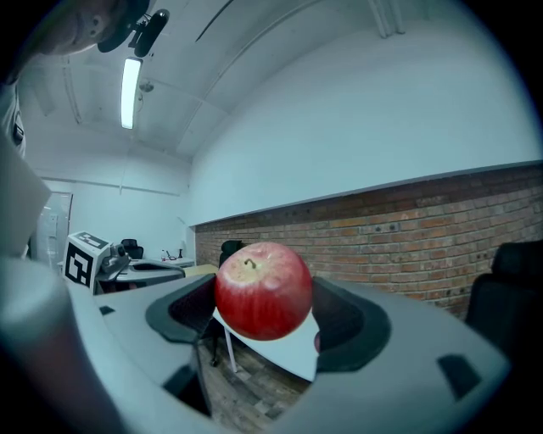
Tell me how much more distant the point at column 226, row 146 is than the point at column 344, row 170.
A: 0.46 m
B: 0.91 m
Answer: B
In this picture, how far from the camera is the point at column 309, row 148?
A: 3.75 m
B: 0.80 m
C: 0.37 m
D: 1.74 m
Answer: B
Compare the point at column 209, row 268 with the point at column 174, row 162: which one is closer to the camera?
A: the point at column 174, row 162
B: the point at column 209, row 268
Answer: B
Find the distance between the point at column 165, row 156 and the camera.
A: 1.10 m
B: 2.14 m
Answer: B
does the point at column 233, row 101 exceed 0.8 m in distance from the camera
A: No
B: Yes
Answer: B
